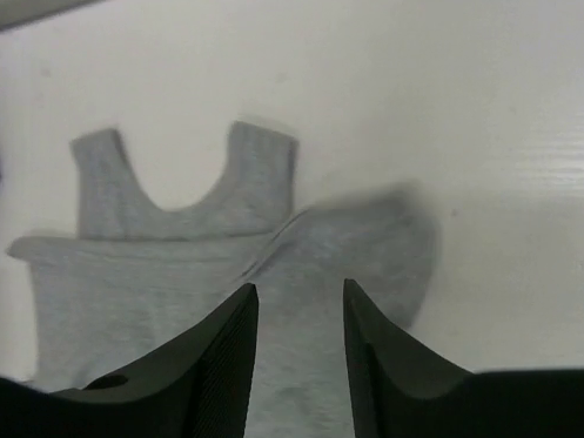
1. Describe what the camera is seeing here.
A grey piece of fabric that looks like a sleeveless garment lies partly folded on a pale, plain surface. Two dark, pointed gripper fingers reach in from the bottom edge over the fabric. The picture is dim and slightly blurry.
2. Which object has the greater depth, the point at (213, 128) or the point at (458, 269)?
point at (213, 128)
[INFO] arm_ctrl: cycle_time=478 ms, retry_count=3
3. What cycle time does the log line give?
478 ms
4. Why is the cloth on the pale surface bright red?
The cloth isn't red; it's grey.
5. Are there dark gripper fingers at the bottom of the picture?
Yes, two of them.
